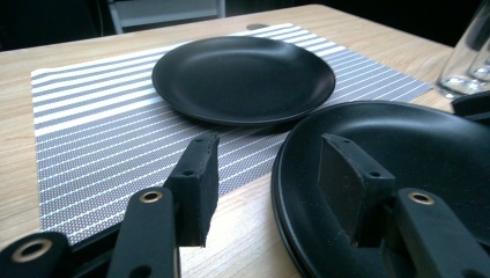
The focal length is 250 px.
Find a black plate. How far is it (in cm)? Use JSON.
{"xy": [234, 80], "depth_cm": 31.3}
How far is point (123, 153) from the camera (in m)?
0.224
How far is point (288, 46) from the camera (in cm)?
36.0
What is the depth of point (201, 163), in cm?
8.0
